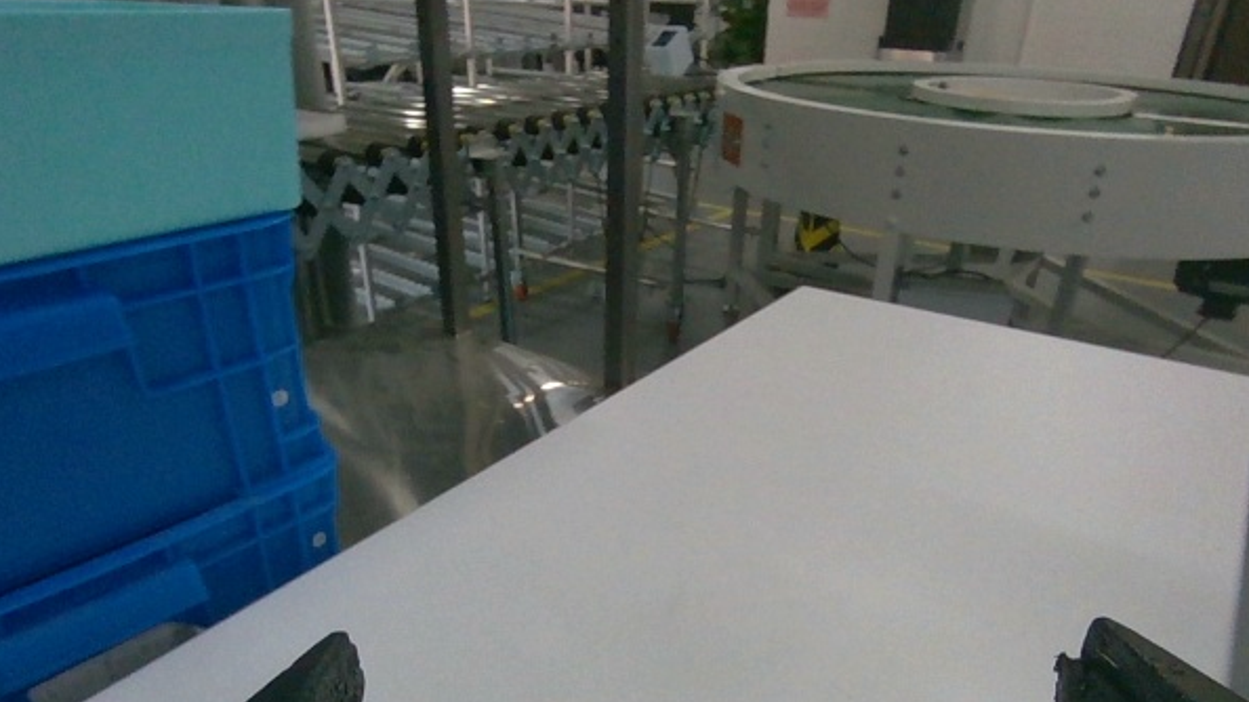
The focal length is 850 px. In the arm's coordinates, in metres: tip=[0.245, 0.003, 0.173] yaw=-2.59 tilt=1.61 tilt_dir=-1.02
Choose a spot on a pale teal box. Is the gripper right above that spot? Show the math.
Pale teal box: pixel (114, 122)
Spot straight below the gripper: below the picture
Error right in the picture ≈ -0.253 m
Error up in the picture ≈ 0.350 m
Picture right, in the arm's axes = (cos(yaw), sin(yaw)) = (cos(-2.59), sin(-2.59)) = (-0.852, -0.524)
Picture up, in the arm's axes = (-sin(yaw), cos(yaw)) = (0.524, -0.852)
Move = error right × picture right + error up × picture up = -0.253 × (-0.852, -0.524) + 0.350 × (0.524, -0.852) = (0.399, -0.166) m
New position = tip + move = (0.245, 0.003) + (0.399, -0.166) = (0.644, -0.163) m
Distance to move = √(0.399² + (-0.166)²) = 0.432 m
Lined up (within 0.02 m)? 0.432 ≥ 0.02, so no
